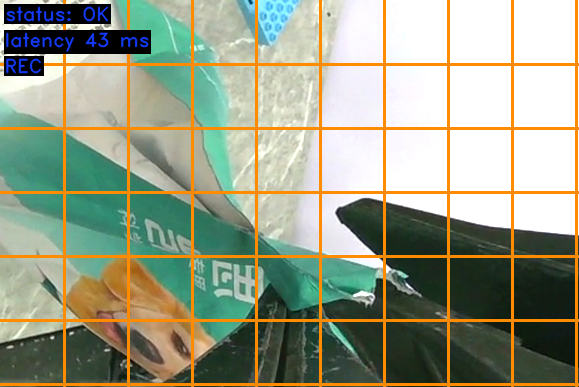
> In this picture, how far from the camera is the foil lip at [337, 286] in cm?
14.1 cm.
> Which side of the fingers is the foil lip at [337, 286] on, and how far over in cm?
Right: 1.2 cm.
